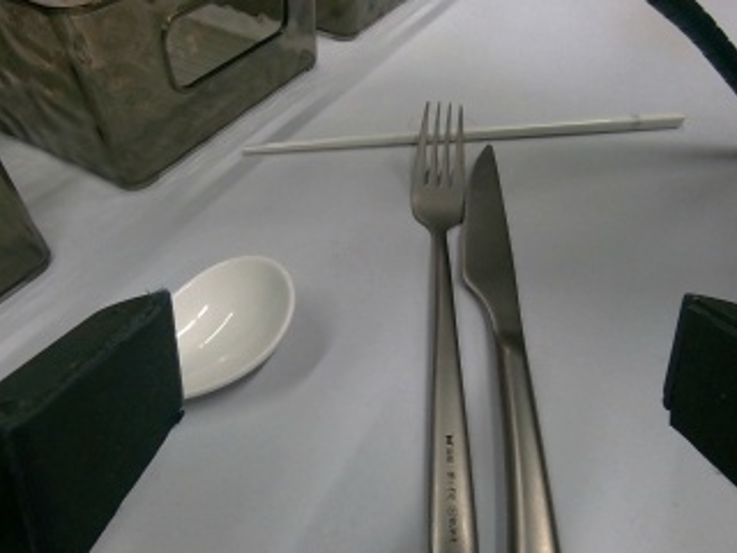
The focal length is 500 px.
### Using depth, how far is the point at [549, 309] from the point at [79, 77]? [millimeters] No need to be exact. Answer in a sentence.
The point at [549, 309] and the point at [79, 77] are 195 mm apart.

### What's nearer the camera in this picture, the point at [79, 77] or the point at [553, 243]? Answer in a sentence.
Of the point at [79, 77] and the point at [553, 243], the one in front from the camera's view is the point at [79, 77].

### Please tell me the depth of the point at [160, 496] as seen from the camera. [millimeters] No need to be exact. Answer in a sentence.
The point at [160, 496] sits 140 mm from the camera.

### Give me the range from the camera to the point at [263, 40]. [millimeters] No need to be exact. Answer in a sentence.
The estimated depth of the point at [263, 40] from the camera is 252 mm.

### What's the depth to the point at [549, 309]? [millimeters] No need to be exact. Answer in a sentence.
Looking through the camera, the point at [549, 309] is about 191 mm away.

### Say which is more distant from the camera: the point at [544, 279] or the point at [56, 362]. Answer in a sentence.
When the point at [544, 279] and the point at [56, 362] are compared by camera distance, the farther is the point at [544, 279].

